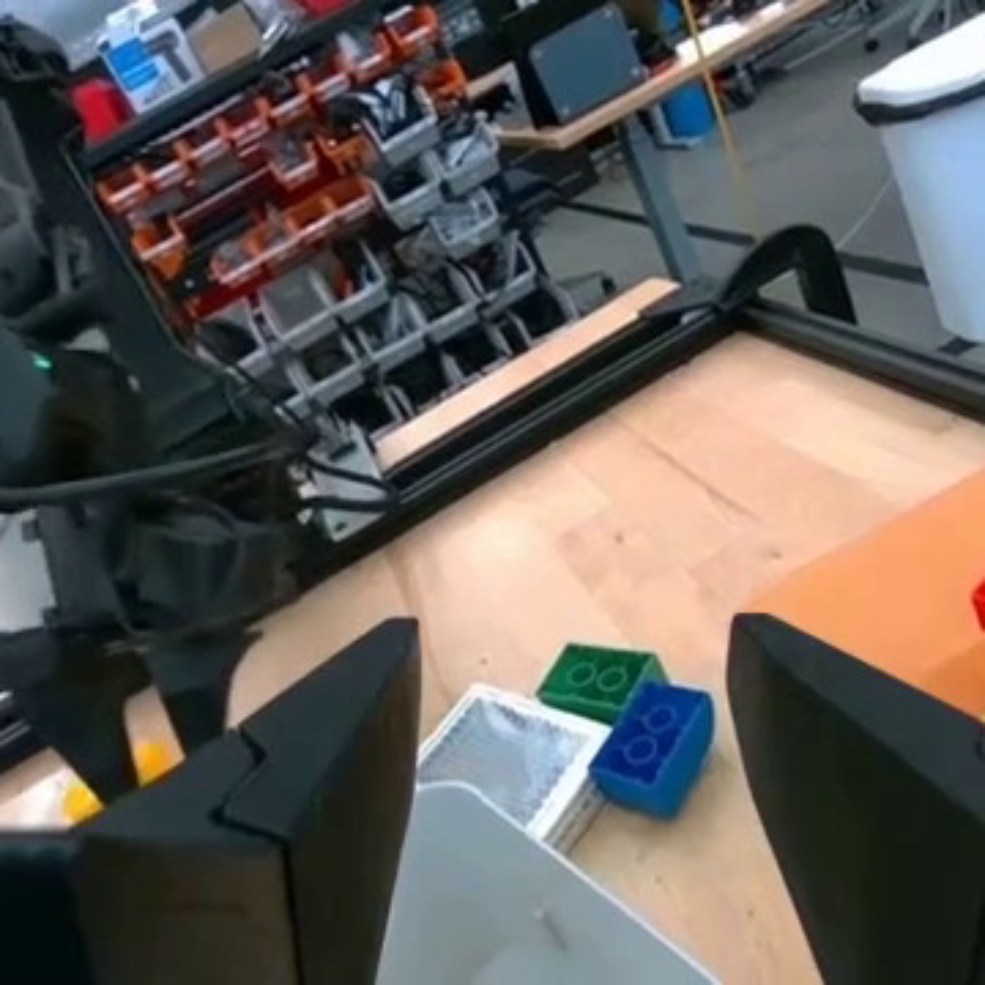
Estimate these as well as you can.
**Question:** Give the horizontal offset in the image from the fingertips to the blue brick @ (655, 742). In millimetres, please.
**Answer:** right by 54 mm

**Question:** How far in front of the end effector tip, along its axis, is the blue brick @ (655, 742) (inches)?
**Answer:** 7.5 in

